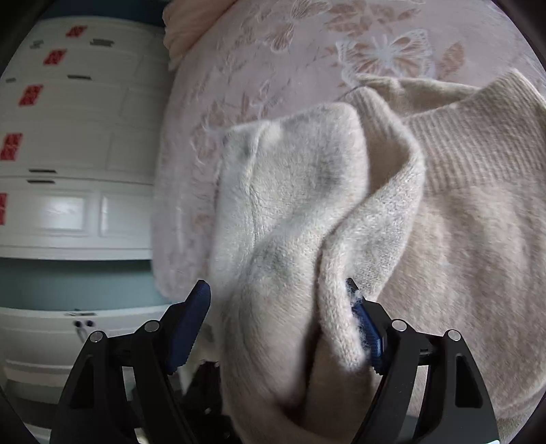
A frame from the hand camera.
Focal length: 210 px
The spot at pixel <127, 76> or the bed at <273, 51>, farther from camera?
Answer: the spot at pixel <127, 76>
